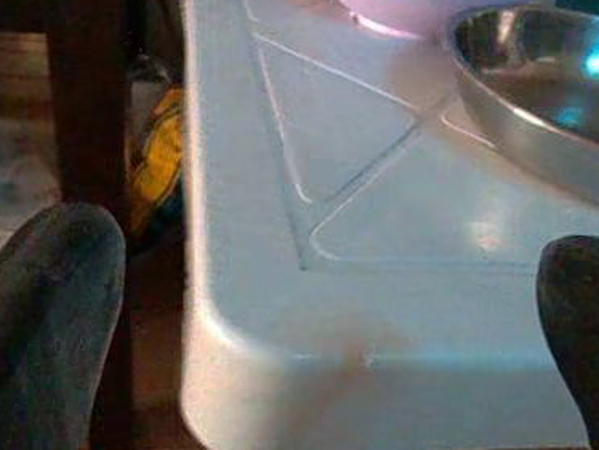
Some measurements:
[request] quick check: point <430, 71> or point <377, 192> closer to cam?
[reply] Point <377, 192>.
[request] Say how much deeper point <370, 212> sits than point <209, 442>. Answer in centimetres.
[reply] Around 3.4 centimeters.
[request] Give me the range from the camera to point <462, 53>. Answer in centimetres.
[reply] Around 27.6 centimeters.
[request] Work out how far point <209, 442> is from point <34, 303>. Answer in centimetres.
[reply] Around 11.4 centimeters.
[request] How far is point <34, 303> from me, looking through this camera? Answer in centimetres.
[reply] Around 7.2 centimeters.
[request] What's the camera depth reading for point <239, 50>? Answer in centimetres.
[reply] Around 31.1 centimeters.
